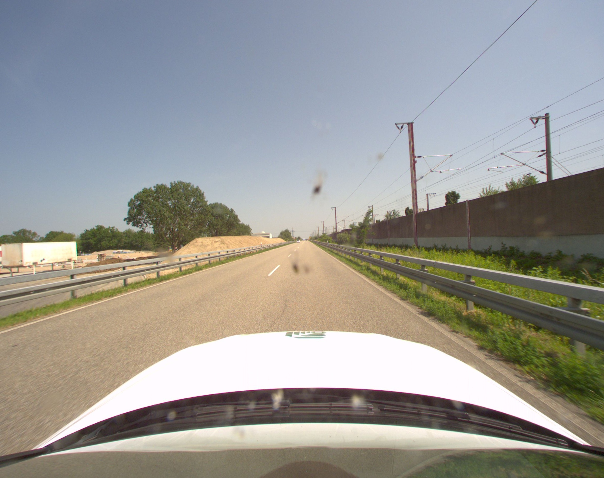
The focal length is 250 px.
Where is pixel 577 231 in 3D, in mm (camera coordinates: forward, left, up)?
(9151, -10216, 283)

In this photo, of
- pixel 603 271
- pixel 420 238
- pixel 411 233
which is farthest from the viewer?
pixel 411 233

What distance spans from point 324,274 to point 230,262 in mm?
9556

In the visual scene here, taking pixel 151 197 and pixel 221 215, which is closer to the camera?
pixel 151 197

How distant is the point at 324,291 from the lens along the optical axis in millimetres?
7248

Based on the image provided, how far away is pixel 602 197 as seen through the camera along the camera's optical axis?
27.5ft

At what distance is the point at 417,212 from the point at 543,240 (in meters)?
12.3

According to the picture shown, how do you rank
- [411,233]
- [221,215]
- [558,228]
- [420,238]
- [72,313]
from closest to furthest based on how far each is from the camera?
[72,313] → [558,228] → [420,238] → [411,233] → [221,215]

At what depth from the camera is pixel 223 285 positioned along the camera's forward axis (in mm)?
8563

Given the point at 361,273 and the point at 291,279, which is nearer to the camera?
the point at 291,279

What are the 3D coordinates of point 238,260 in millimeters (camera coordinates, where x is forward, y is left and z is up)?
(19496, 5026, -1685)

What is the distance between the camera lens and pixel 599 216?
8.48m

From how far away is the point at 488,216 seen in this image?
13.6 m

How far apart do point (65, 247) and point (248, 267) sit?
1510 inches

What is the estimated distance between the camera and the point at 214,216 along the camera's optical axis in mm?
58821

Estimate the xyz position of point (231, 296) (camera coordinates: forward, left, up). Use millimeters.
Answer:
(6781, 1951, -1548)

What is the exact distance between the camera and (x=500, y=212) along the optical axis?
12765 millimetres

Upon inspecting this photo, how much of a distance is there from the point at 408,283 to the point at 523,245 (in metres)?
7.92

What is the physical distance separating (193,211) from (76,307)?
132ft

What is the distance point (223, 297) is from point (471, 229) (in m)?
15.2

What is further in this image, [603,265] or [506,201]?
[506,201]

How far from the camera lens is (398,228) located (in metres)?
26.9

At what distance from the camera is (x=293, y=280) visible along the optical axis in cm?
933
